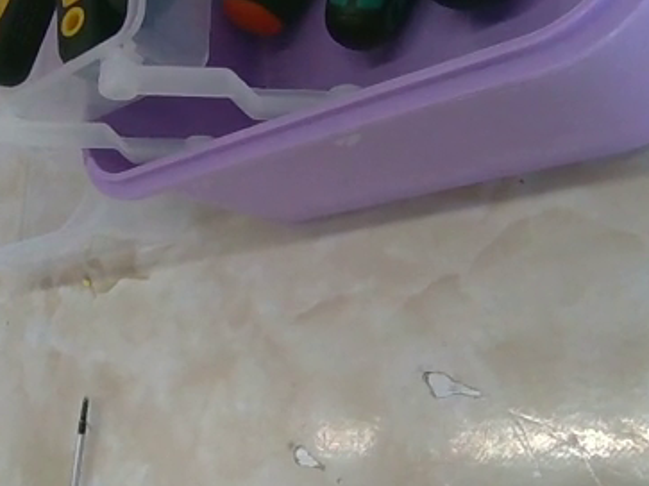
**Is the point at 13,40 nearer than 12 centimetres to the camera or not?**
no

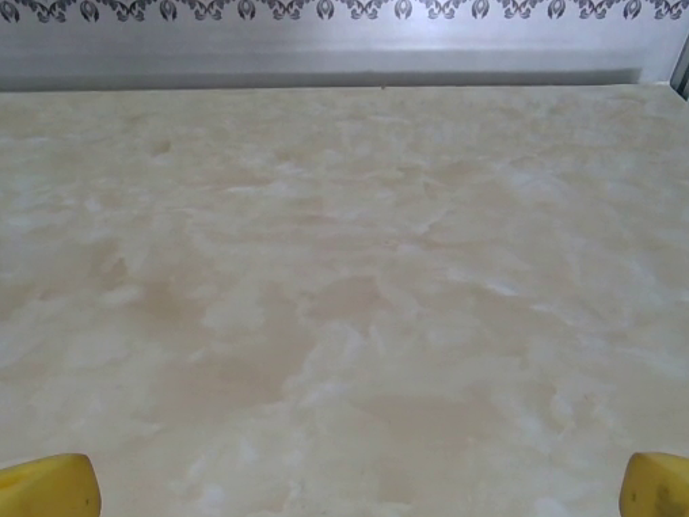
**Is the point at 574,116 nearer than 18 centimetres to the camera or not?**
no

